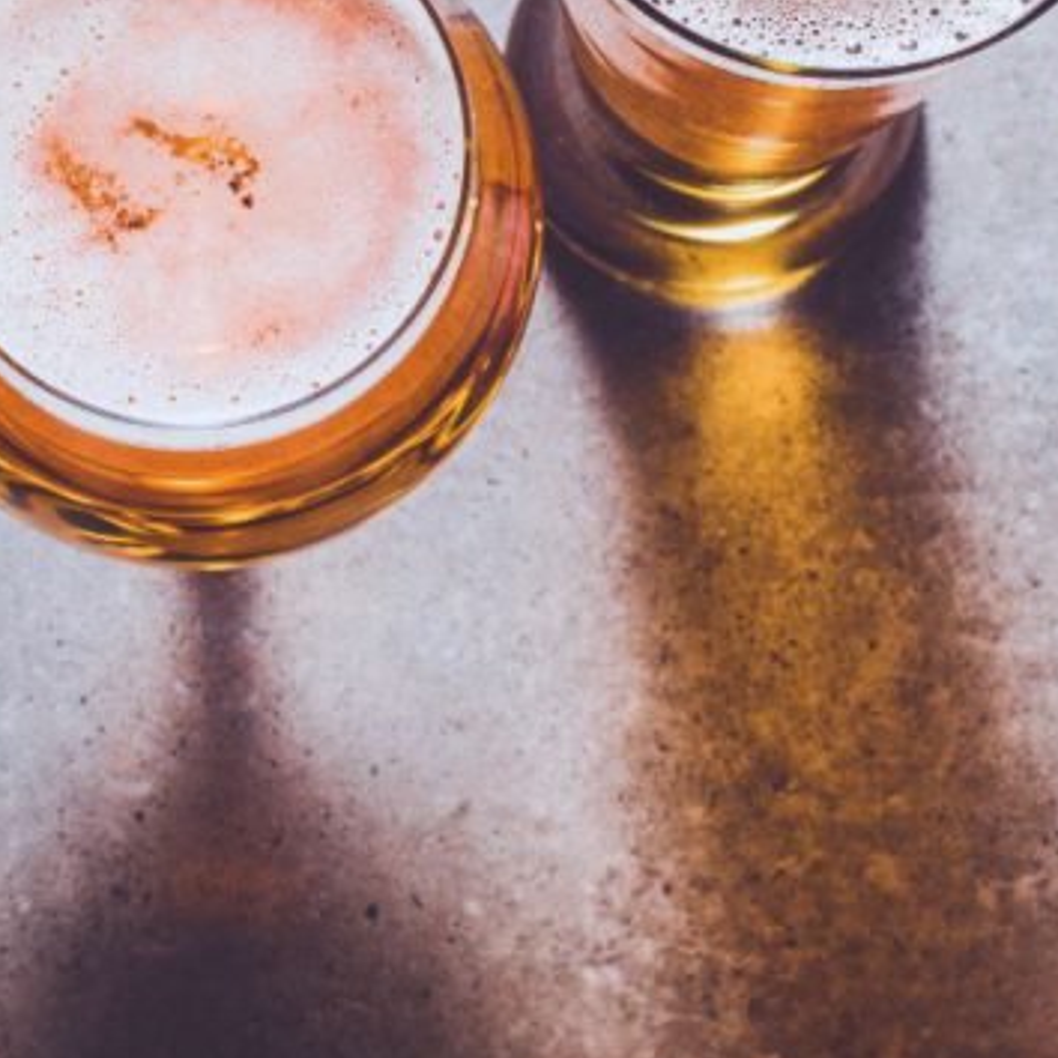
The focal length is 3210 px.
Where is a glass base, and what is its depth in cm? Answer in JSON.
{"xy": [679, 198], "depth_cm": 50.5}
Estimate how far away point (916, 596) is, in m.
0.505
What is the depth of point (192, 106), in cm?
44.2
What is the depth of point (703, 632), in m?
0.505
